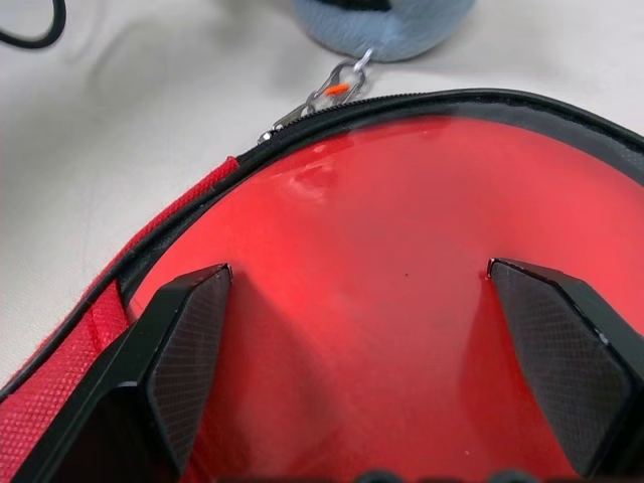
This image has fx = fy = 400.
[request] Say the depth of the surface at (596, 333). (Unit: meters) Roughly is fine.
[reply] Roughly 0.06 meters from the viewpoint.
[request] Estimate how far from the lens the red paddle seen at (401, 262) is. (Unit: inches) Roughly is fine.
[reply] Maybe 4 inches.
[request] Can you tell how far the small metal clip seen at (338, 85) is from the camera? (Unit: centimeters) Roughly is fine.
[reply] Close to 16 centimeters.
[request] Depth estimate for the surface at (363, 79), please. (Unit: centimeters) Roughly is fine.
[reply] About 16 centimeters.
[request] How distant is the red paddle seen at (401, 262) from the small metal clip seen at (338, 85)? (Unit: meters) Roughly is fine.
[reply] I'd say 0.09 meters.
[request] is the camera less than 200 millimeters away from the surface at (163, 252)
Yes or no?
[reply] Yes
